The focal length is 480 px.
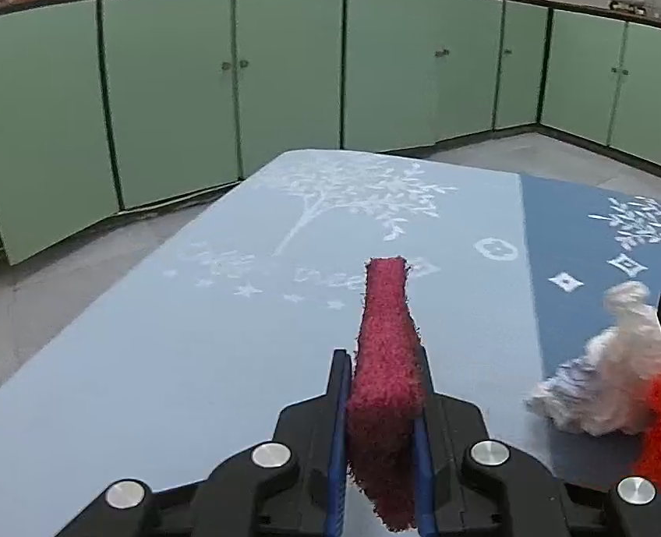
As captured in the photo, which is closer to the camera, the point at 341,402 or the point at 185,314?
the point at 341,402

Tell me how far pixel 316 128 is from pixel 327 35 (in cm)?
34.5

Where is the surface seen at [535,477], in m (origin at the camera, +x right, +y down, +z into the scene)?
(0.032, 0.035, 0.067)

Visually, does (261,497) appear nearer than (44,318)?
Yes

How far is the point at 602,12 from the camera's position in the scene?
72.81 inches

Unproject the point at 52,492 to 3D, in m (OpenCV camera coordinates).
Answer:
(-0.121, 0.097, 0.163)

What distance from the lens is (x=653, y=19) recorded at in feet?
5.398

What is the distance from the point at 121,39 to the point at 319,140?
821mm

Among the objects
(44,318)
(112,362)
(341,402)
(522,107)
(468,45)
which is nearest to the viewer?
(341,402)

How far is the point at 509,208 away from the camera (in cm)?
39.0

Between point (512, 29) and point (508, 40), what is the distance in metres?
0.067

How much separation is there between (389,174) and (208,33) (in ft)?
3.830

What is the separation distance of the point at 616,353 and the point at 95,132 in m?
1.436

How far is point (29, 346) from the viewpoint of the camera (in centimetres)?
97.6

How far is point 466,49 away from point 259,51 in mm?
991

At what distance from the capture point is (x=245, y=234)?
0.354m

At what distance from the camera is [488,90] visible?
2.088 meters

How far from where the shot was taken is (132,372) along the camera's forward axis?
23.0 cm

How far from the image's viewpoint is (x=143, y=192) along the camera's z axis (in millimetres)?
1451

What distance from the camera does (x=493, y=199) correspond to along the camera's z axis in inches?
15.87

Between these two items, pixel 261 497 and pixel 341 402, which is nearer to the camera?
pixel 261 497

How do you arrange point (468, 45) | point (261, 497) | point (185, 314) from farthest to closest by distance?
point (468, 45), point (185, 314), point (261, 497)

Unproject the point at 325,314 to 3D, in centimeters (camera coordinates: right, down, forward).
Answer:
(-0.3, 2.6, 27.3)
